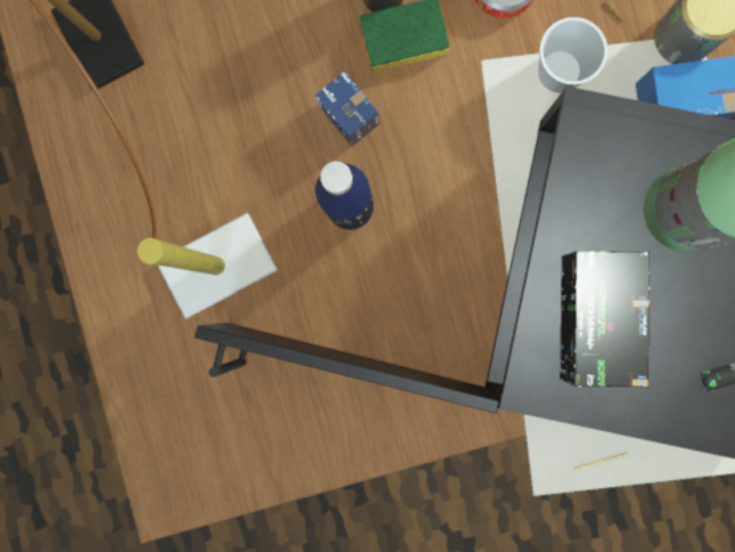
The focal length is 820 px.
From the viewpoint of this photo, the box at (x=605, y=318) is 78cm away.
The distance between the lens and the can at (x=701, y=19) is 91cm.
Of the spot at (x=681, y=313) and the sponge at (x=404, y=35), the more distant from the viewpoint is the sponge at (x=404, y=35).
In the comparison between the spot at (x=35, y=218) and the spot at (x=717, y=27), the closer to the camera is the spot at (x=717, y=27).
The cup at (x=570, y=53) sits 102cm from the camera.
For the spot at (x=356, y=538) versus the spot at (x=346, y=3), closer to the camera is the spot at (x=346, y=3).
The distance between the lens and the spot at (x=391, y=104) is 103cm.
